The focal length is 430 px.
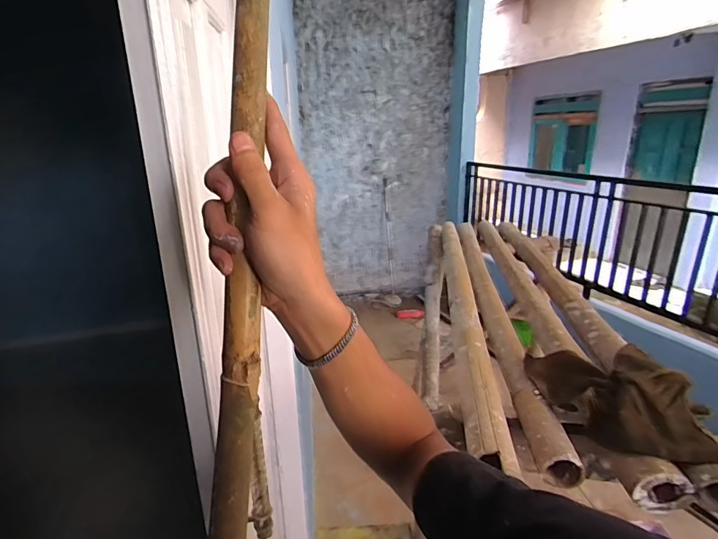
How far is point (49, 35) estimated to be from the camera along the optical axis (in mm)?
1977

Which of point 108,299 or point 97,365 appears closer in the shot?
point 97,365

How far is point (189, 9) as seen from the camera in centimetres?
56.5

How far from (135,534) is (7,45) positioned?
7.723 feet

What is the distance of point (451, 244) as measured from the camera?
176.2 cm

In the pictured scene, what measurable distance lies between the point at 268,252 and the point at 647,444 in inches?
25.64

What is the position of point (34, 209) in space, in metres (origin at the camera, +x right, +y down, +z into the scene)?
(-1.783, -0.332, 2.214)

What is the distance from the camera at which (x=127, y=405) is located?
85.54 inches

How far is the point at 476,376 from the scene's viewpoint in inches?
33.52

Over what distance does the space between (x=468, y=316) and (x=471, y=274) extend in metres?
0.435

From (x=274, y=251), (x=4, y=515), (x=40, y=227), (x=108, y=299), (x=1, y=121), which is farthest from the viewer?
(x=108, y=299)

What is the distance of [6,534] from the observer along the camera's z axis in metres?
1.614

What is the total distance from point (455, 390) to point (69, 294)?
2466mm

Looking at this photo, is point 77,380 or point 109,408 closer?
point 109,408

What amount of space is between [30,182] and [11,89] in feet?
1.517

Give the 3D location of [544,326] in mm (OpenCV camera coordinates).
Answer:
(441, 136, 1088)

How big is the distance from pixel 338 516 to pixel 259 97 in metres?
1.854

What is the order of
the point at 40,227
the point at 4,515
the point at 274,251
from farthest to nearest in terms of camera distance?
the point at 40,227
the point at 4,515
the point at 274,251

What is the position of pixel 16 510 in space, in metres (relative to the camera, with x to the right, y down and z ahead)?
(-1.431, 1.008, 1.678)

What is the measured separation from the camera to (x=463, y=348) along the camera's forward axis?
957 millimetres

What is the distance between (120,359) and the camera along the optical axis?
7.547 feet

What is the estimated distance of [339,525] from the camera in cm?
175.8

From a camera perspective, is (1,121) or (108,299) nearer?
(1,121)
